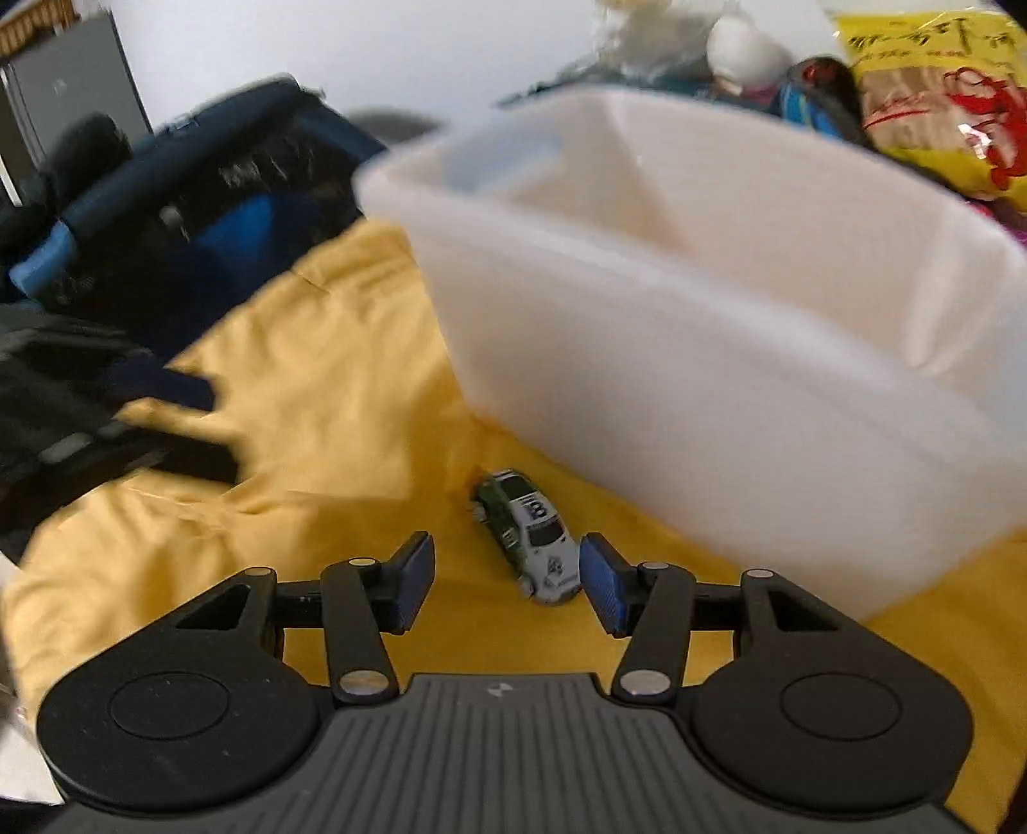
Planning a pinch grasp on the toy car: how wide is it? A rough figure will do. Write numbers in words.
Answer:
three centimetres
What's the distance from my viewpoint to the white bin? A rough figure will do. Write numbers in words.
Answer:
ten centimetres
